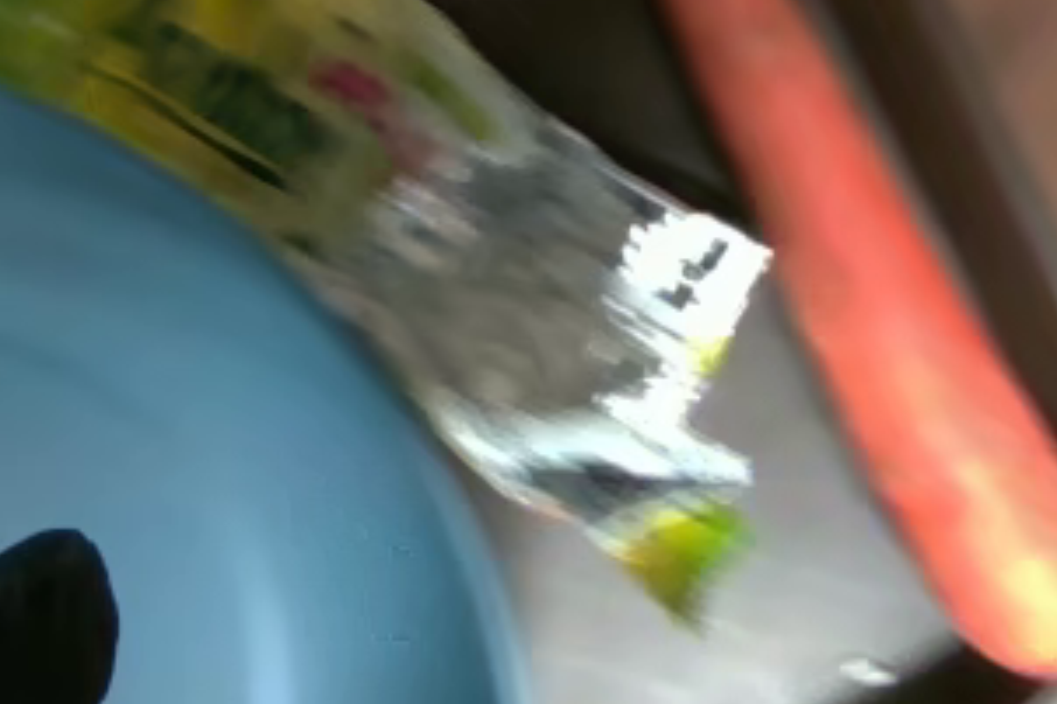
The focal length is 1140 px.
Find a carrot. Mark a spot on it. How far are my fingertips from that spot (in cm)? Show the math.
Where the fingertips would meet: at (639, 587), depth: about 9.5 cm
Carrot: at (967, 464), depth: about 17.0 cm
Ahead = object depth - fingertip depth = 17.0 - 9.5 = 7.5 cm
Right of the fingertips: about 4.8 cm
Down from the fingertips: about 0.8 cm
Total distance = sqrt(ahead^2 + right^2 + down^2) = sqrt(7.5^2 + 4.8^2 + 0.8^2) = 8.9 cm
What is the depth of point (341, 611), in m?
0.18
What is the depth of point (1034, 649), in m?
0.17
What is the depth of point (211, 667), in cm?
18.7
